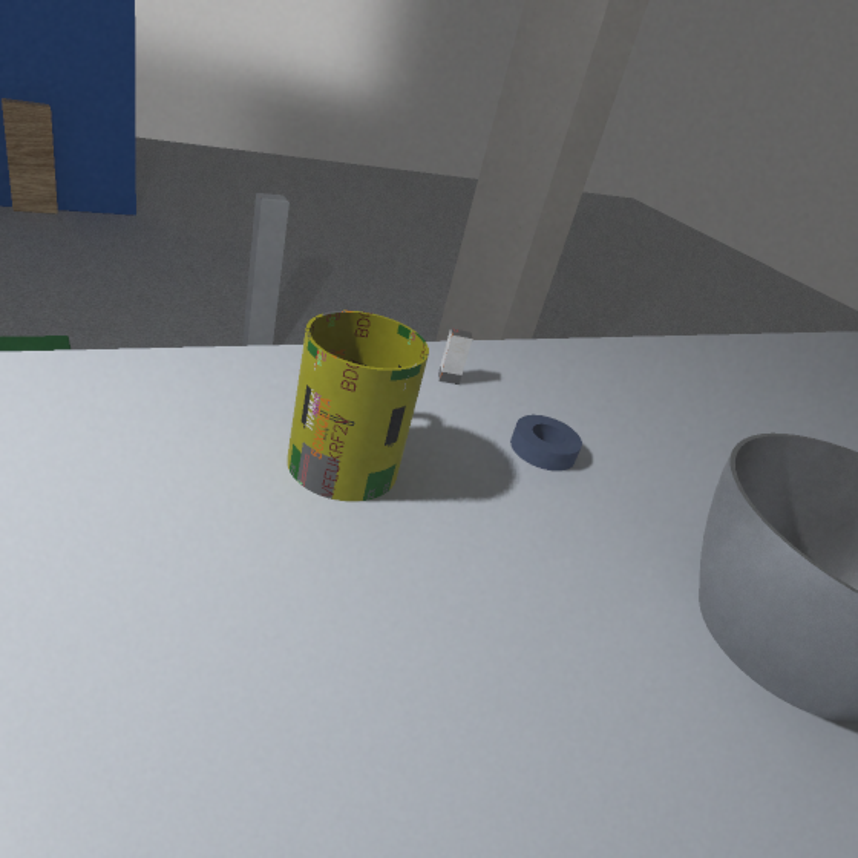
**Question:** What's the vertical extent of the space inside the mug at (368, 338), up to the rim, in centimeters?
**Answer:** 11.3

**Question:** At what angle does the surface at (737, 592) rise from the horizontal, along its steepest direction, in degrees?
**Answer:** 75

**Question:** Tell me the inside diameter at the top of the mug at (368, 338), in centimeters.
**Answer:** 8.4

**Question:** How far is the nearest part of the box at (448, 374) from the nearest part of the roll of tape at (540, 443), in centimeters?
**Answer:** 9.0

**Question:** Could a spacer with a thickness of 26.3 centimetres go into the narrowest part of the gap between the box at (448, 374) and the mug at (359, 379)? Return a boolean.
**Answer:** False

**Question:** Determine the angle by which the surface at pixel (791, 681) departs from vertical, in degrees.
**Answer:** 21

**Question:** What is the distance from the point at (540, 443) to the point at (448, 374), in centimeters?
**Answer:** 13.8

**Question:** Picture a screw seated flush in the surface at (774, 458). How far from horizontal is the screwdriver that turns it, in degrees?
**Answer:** 7

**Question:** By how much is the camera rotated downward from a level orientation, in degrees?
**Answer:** 32

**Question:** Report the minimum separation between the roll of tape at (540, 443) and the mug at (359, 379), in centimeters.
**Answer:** 12.2

